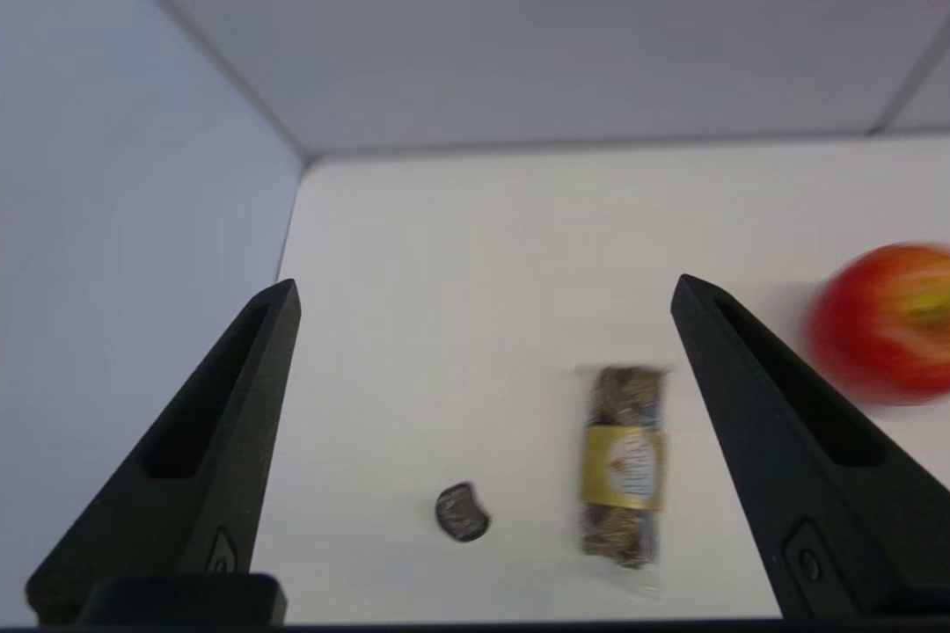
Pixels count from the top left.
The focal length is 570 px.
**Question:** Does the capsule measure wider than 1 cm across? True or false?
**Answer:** true

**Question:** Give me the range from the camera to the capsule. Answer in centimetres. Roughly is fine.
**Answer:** The capsule is at a depth of 36 cm.

